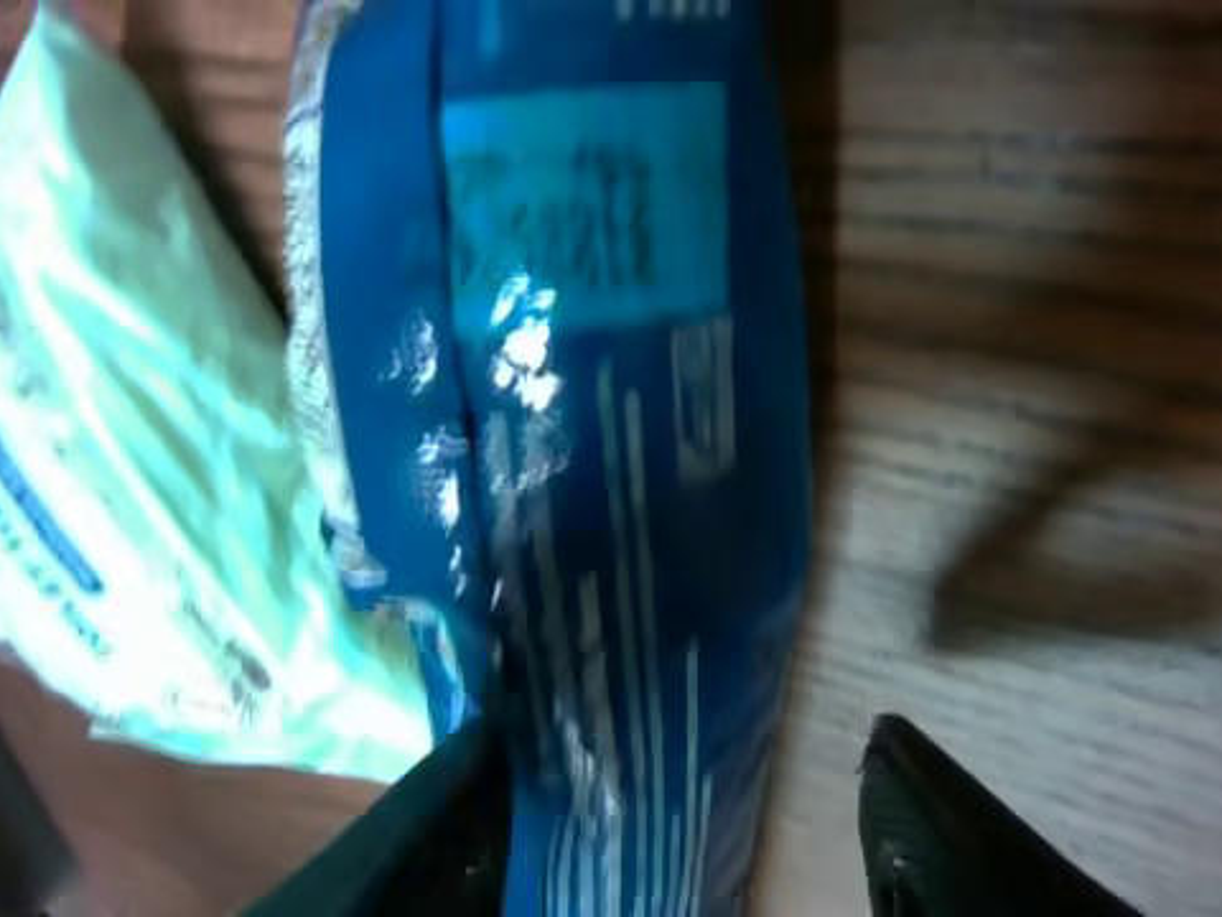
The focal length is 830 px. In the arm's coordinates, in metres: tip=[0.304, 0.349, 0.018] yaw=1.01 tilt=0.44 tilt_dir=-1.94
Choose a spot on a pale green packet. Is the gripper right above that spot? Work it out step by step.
Pale green packet: pixel (82, 385)
Where the gripper would land: (681, 758)
Gap right in the image ≈ -0.090 m
Gap up in the image ≈ 0.030 m
Image right, in the arm's axes = (cos(yaw), sin(yaw)) = (cos(1.01), sin(1.01)) = (0.532, 0.847)
Image up, in the arm's axes = (-sin(yaw), cos(yaw)) = (-0.847, 0.532)
Move = gap right × image right + gap up × image up = -0.090 × (0.532, 0.847) + 0.030 × (-0.847, 0.532) = (-0.073, -0.060) m
Target = tip + move = (0.304, 0.349) + (-0.073, -0.060) = (0.231, 0.289) m
Length of the move = √((-0.073)² + (-0.060)²) = 0.094 m
Lined up (within 0.02 m)? 0.094 ≥ 0.02, so no
